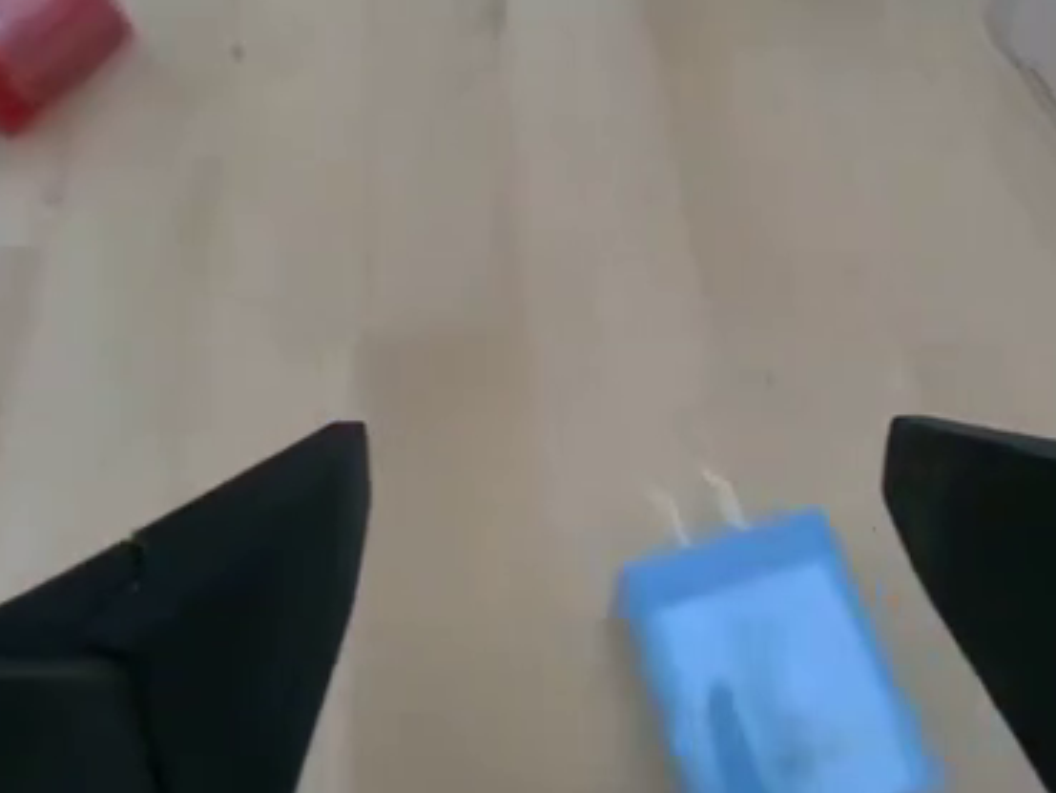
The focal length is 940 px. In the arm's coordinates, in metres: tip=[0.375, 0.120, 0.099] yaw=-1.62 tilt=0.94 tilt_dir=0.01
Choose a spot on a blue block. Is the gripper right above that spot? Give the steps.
Blue block: pixel (774, 708)
Where the gripper would land: (641, 646)
Error right in the image ≈ 0.024 m
Error up in the image ≈ -0.012 m
Image right, in the arm's axes = (cos(yaw), sin(yaw)) = (cos(-1.62), sin(-1.62)) = (-0.049, -0.999)
Image up, in the arm's axes = (-sin(yaw), cos(yaw)) = (0.999, -0.049)
Move = error right * image right + error up * image up = 0.024 * (-0.049, -0.999) + (-0.012) * (0.999, -0.049) = (-0.013, -0.023) m
Target = tip + move = (0.375, 0.120) + (-0.013, -0.023) = (0.362, 0.097) m
Length of the move = sqrt((-0.013)^2 + (-0.023)^2) = 0.026 m
Lined up (within 0.02 m)? 0.026 >= 0.02, so no
